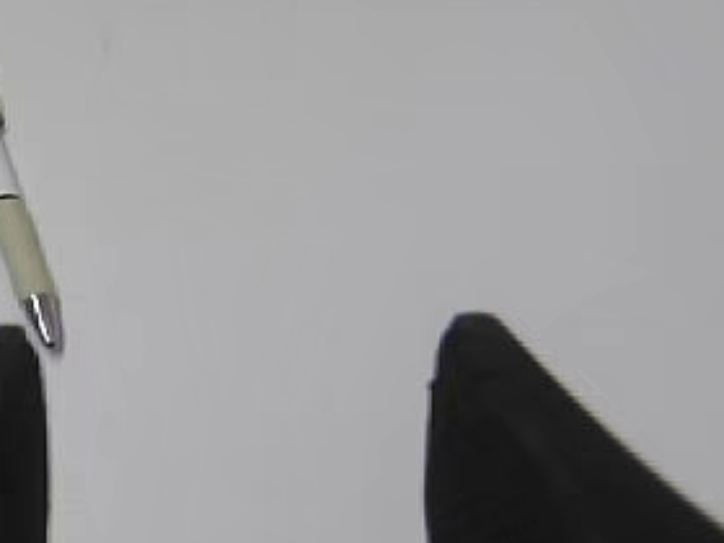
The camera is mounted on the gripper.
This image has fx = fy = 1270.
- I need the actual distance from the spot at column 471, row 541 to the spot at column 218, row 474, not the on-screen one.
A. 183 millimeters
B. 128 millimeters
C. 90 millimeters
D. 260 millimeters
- D.
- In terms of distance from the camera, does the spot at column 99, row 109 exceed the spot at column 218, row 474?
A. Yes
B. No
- A.
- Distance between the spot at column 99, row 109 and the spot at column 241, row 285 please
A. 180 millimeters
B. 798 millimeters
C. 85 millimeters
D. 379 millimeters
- C.
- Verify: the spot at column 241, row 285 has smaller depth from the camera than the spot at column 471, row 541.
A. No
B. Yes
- A.
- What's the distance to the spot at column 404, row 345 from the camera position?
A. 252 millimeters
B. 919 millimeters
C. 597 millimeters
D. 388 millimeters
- D.
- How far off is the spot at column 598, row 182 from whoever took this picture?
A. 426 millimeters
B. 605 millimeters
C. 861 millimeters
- A.
